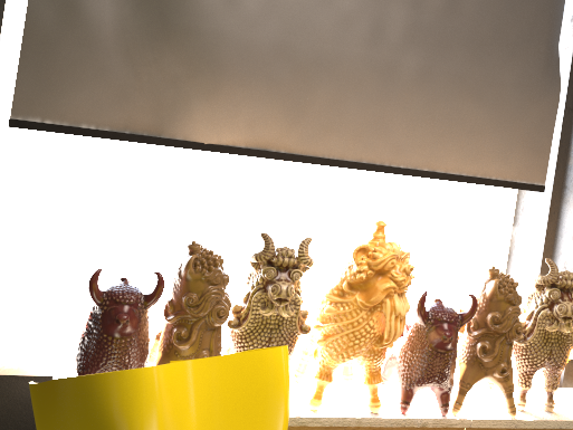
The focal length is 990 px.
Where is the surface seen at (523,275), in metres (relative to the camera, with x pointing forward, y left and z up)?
(4.36, -1.05, -0.27)

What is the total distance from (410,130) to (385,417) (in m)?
1.17

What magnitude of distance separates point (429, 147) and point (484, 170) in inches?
10.8

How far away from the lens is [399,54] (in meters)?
3.88

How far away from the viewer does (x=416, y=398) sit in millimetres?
3652

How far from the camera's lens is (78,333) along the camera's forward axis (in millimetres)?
3849

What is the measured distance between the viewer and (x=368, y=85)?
386 cm

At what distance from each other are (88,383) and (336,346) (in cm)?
116

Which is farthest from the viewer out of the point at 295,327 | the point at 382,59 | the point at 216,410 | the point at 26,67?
the point at 382,59

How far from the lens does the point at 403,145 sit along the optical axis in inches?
156

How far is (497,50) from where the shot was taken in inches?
158

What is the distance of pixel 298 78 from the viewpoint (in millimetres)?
3771

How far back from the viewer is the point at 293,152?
383 centimetres

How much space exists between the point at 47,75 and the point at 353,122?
1.15 meters

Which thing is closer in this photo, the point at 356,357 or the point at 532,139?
the point at 356,357

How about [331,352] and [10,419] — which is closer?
[331,352]

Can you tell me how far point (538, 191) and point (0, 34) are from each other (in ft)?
7.34

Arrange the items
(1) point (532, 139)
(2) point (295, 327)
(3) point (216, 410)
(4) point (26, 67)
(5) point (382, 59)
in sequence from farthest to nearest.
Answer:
(1) point (532, 139) > (5) point (382, 59) > (4) point (26, 67) > (2) point (295, 327) > (3) point (216, 410)

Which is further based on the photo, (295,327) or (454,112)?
(454,112)

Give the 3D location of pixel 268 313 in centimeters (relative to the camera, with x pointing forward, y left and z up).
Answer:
(319, 5, -31)

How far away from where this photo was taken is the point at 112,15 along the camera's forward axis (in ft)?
11.6

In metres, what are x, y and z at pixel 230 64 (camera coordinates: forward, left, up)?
(3.66, 0.21, 0.56)

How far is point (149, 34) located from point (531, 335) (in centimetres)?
176
